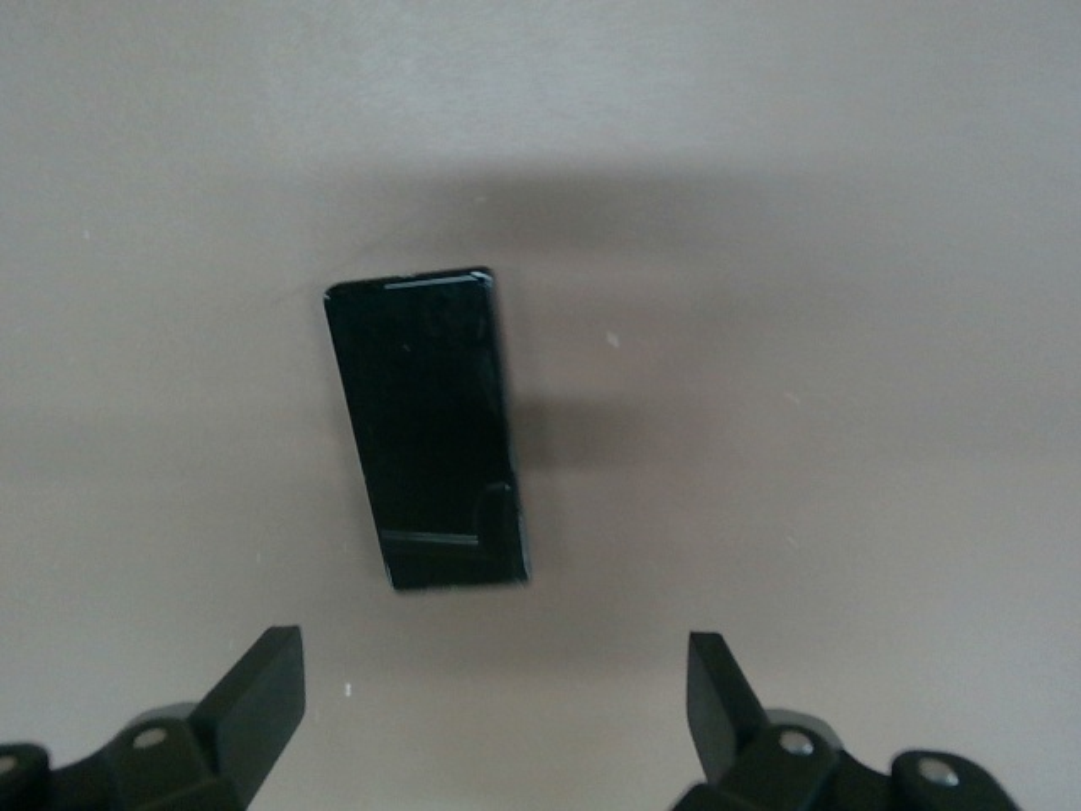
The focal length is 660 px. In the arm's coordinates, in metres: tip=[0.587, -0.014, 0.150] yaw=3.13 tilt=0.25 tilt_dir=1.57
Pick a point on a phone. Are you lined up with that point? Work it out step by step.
Phone: pixel (414, 338)
Where the gripper would land: (515, 422)
Error right in the image ≈ -0.041 m
Error up in the image ≈ 0.043 m
Image right, in the arm's axes = (cos(yaw), sin(yaw)) = (cos(3.13), sin(3.13)) = (-1.000, 0.012)
Image up, in the arm's axes = (-sin(yaw), cos(yaw)) = (-0.012, -1.000)
Move = error right × image right + error up × image up = -0.041 × (-1.000, 0.012) + 0.043 × (-0.012, -1.000) = (0.040, -0.043) m
Goal = tip + move = (0.587, -0.014) + (0.040, -0.043) = (0.627, -0.057) m
Length of the move = √(0.040² + (-0.043)²) = 0.059 m
Lined up (within 0.02 m)? 0.059 ≥ 0.02, so no
